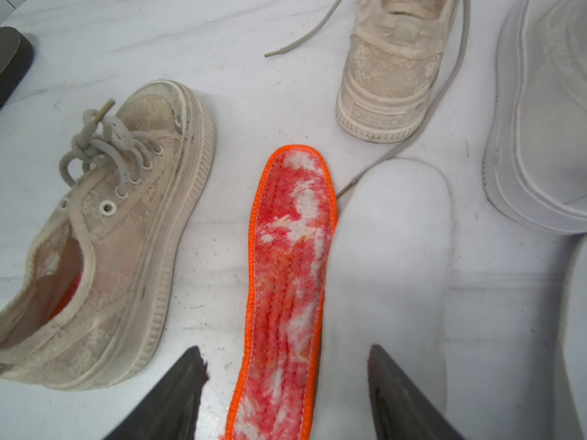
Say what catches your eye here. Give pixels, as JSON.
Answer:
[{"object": "white insole", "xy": [391, 267]}, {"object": "beige lace-up shoe", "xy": [124, 244]}]

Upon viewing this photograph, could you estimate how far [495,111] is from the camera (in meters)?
0.226

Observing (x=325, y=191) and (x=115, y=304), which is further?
(x=325, y=191)

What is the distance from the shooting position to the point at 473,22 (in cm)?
27.1

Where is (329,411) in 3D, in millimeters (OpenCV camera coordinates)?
(22, 113, 157)

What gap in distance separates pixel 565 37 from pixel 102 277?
0.316 metres

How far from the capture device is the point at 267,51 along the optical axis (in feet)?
0.965

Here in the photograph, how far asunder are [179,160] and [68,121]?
8.44 inches

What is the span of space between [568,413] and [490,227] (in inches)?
4.27

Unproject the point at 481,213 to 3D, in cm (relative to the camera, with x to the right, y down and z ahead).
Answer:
(14.8, -0.5, 20.0)

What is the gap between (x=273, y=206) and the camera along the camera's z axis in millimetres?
210

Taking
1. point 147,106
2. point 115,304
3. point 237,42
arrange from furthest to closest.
point 237,42, point 147,106, point 115,304

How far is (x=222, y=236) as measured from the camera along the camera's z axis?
219mm

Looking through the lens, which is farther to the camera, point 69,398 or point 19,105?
point 19,105

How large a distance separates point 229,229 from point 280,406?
131 millimetres

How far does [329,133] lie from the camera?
0.800 feet

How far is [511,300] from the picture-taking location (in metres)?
0.178

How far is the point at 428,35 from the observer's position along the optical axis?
16.8 cm
